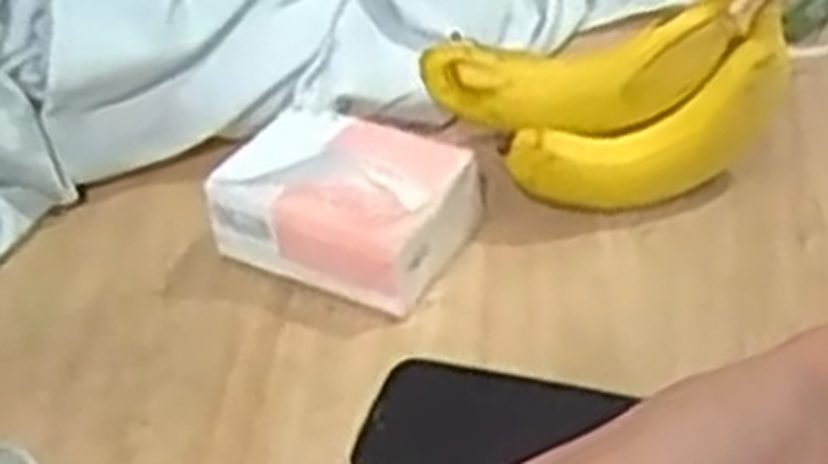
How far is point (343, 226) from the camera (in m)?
0.714
